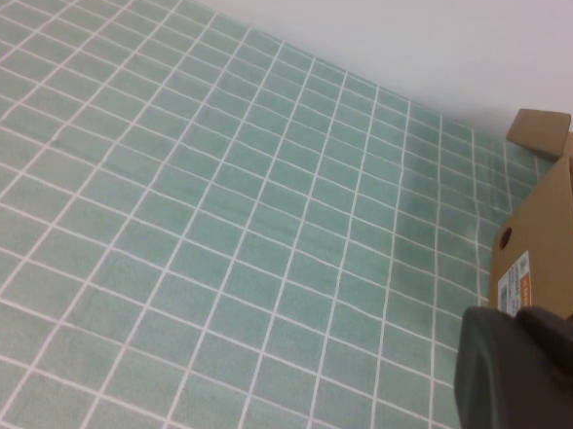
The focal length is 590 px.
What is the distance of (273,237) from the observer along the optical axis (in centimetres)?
54.5

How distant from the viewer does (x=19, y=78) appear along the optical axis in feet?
1.936

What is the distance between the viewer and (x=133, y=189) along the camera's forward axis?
1.745 feet

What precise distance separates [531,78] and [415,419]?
0.492m

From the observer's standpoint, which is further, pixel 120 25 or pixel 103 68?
pixel 120 25

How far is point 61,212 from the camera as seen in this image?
0.488 metres

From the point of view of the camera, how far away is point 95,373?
40.0 cm

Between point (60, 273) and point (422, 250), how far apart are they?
34.4 centimetres

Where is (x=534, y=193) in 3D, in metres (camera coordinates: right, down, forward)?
(0.250, -0.021, 0.600)

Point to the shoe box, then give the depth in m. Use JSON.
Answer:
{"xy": [551, 238], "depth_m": 0.522}

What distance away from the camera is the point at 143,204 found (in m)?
0.523

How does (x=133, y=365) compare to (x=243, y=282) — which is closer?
(x=133, y=365)

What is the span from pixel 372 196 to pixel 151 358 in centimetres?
31.3

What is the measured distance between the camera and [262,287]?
0.499 metres

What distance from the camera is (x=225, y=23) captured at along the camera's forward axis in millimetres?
796

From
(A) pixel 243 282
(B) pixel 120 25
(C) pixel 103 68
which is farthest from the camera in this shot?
(B) pixel 120 25

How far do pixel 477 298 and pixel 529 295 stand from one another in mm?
73

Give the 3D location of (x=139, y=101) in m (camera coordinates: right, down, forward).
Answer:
(-0.154, -0.119, 0.624)
